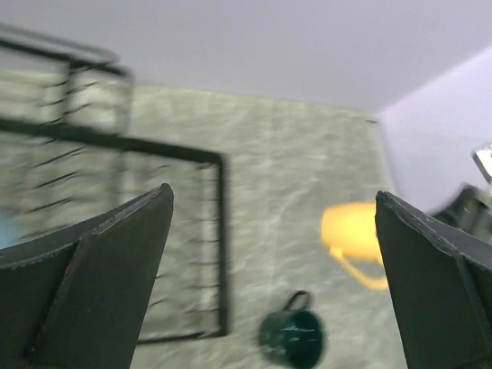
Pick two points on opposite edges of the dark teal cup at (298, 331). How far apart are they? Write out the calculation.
Real size ≈ 11.0 cm
Opposite edges: (260, 348), (322, 322)
Size in the image = √((322 − 260)² + (348 − 322)²) = 67 px
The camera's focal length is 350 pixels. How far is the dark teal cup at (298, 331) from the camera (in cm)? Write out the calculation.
Depth = focal length × real size ÷ size in the image = 350 × 11.0 ÷ 67 = 57.5 cm
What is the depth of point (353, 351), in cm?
69.3
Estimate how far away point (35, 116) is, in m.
0.523
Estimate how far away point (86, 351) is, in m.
0.088
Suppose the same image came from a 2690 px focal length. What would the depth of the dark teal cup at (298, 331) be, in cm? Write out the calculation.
Depth = focal length × real size ÷ size in the image = 2690 × 11.0 ÷ 67 = 441.6 cm
